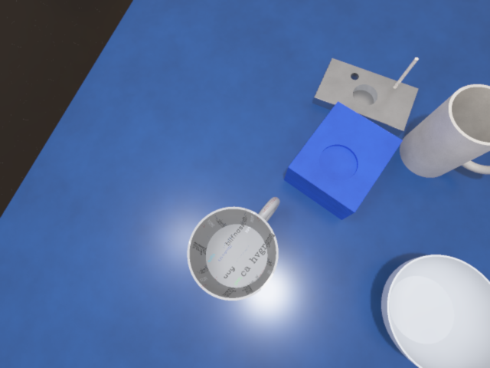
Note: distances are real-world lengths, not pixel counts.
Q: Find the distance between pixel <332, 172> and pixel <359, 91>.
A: 15 cm
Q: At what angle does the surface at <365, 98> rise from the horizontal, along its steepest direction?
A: 0°
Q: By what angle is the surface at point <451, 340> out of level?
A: 45°
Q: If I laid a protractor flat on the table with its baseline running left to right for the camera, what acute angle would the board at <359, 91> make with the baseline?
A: 25°
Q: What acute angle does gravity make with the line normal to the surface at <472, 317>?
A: 55°
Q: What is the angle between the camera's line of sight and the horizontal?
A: 73°
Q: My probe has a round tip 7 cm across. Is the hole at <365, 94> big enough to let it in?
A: no
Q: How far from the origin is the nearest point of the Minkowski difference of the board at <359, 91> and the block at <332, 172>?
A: 2 cm
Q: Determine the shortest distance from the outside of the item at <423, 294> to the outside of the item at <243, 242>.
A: 12 cm
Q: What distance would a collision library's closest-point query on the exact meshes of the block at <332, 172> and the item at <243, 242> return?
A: 3 cm
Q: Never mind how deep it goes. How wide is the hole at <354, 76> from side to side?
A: 1 cm
